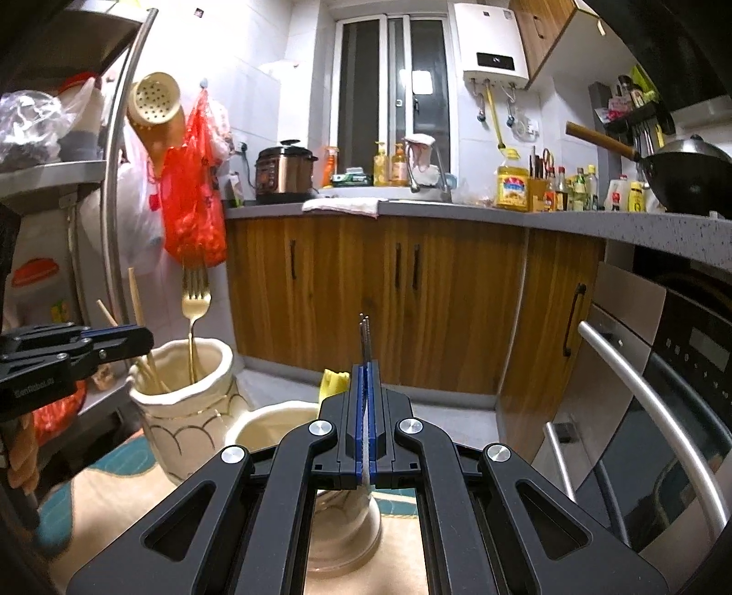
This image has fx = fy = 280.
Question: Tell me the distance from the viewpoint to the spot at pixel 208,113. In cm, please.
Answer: About 76.8 cm.

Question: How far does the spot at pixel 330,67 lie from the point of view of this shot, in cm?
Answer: About 136.9 cm.

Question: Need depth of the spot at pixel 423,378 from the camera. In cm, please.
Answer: About 106.6 cm.

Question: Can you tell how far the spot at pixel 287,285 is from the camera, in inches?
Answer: About 43.1 in.

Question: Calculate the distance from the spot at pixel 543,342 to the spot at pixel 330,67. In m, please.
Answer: About 1.939 m.

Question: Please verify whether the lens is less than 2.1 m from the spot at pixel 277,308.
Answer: Yes.

